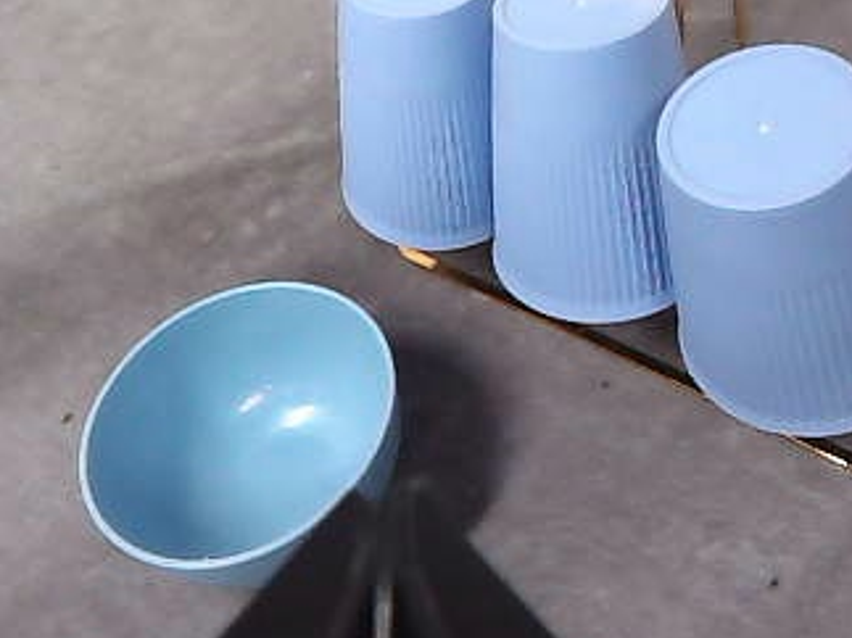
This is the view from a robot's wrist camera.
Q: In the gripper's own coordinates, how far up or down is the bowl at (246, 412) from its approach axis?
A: Move 16.1 centimetres down.
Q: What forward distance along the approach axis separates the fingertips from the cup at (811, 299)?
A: Around 19.1 centimetres to go.
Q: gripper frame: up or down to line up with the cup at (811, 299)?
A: Shift down.
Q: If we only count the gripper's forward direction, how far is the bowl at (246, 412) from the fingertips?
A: About 31.1 centimetres along the axis.
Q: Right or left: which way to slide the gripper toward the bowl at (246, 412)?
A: The bowl at (246, 412)? left.
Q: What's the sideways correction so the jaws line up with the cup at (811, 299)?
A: It's 11.7 centimetres right.
